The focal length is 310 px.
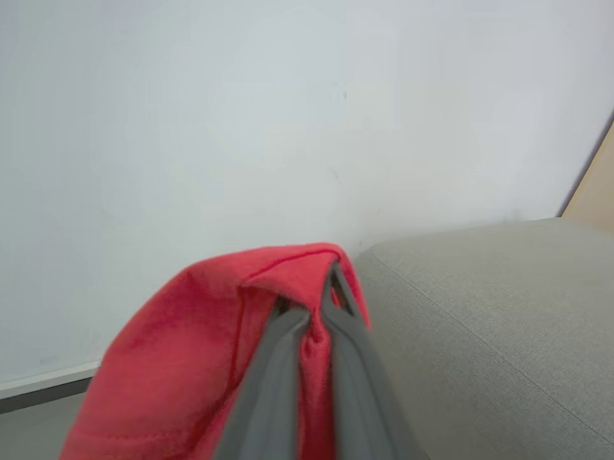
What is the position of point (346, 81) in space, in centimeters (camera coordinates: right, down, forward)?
(7.4, -27.9, 59.6)

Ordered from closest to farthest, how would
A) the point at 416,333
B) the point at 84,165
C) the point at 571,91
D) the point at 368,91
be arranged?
the point at 84,165 < the point at 416,333 < the point at 368,91 < the point at 571,91

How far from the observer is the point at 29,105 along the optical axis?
0.379m

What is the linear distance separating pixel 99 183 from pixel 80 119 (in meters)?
0.091

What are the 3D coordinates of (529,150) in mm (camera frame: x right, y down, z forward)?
(767, -275, 1070)

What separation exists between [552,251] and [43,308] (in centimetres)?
99.9

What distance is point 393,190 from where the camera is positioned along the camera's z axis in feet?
2.629

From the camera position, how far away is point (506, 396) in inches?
15.92

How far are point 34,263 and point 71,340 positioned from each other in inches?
6.66

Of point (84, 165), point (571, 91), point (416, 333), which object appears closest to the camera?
point (84, 165)

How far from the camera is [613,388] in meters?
0.376

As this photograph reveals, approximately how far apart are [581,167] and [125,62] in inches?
70.70

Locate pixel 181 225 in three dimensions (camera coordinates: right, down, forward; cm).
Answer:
(-22.2, -0.7, 55.2)

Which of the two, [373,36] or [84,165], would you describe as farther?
[373,36]

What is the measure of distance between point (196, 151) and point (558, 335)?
62.4 cm

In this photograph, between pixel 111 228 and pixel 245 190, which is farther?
pixel 245 190

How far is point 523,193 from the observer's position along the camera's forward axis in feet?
3.941

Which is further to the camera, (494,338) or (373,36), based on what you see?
(373,36)

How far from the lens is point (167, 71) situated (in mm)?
443

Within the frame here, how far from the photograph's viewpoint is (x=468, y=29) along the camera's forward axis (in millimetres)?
694

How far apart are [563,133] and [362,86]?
1000 millimetres

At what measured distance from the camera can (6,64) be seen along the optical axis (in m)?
0.351

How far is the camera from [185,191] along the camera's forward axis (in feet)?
1.736
